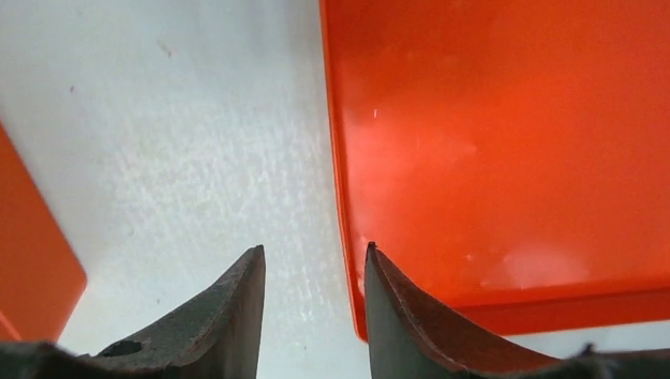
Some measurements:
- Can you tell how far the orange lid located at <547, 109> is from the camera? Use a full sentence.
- By my estimate, the orange lid located at <547, 109> is 7.2 inches from the camera.
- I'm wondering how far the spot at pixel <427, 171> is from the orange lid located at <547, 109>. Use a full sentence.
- Measured in 3D, the distance from the orange lid located at <547, 109> to the spot at pixel <427, 171> is 2.0 inches.
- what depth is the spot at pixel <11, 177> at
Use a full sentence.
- In camera coordinates, the spot at pixel <11, 177> has a depth of 6.8 inches.
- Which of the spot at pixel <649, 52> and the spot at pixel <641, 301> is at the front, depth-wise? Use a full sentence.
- The spot at pixel <649, 52> and the spot at pixel <641, 301> differ in depth, and the closer of them is the spot at pixel <649, 52>.
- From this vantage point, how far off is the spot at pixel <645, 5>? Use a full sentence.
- Looking through the camera, the spot at pixel <645, 5> is about 6.4 inches away.
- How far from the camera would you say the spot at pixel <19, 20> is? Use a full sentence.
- From the viewpoint of this photo, the spot at pixel <19, 20> is 6.0 inches away.
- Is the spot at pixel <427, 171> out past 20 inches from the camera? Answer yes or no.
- no
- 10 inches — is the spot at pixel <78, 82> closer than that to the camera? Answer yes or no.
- yes
